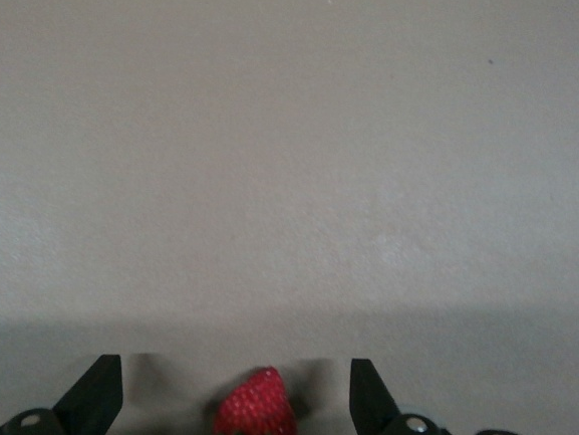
The lateral offset of the small red strawberry seen at (254, 425) from the gripper fingertips is 0.3 in to the right.
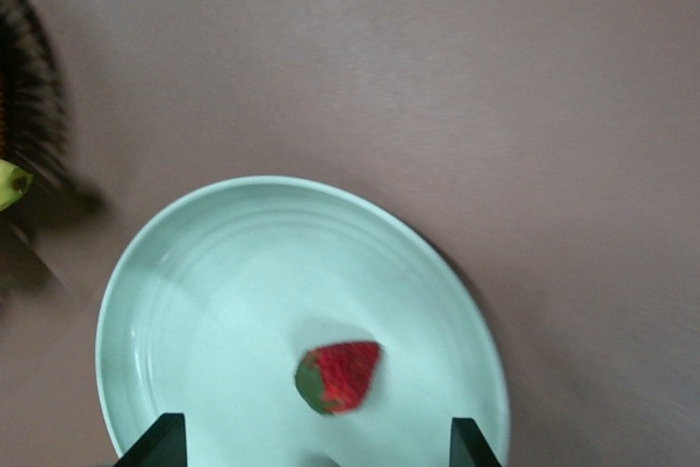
The lateral offset of the strawberry seen at (334, 374) from the gripper fingertips is 0.2 in to the right.
